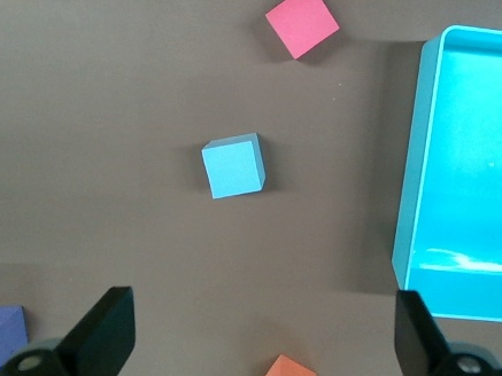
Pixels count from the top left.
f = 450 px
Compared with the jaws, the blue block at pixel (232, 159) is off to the left.
